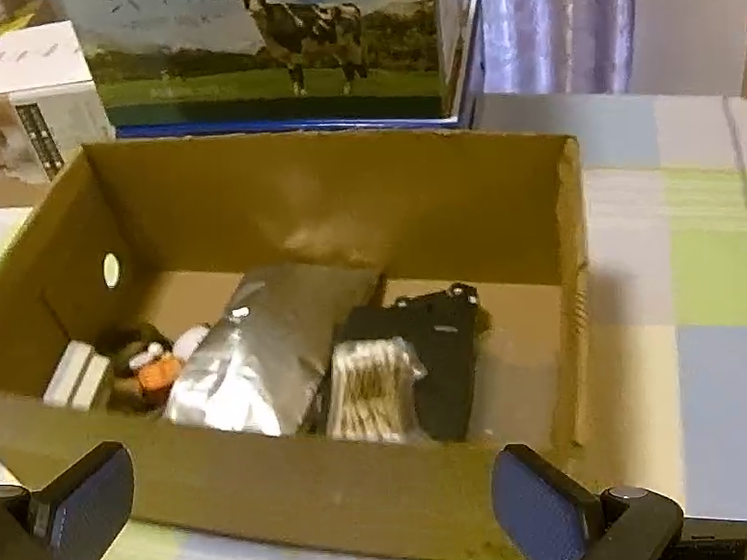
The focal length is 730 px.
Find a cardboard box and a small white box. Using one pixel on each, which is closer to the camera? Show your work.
Cardboard box: at (435, 210), depth: about 46.3 cm
Small white box: at (22, 109), depth: about 58.4 cm
Depths: 46.3 < 58.4
Answer: cardboard box
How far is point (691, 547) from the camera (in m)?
0.08
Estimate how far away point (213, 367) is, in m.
0.42
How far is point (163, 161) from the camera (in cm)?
48.6
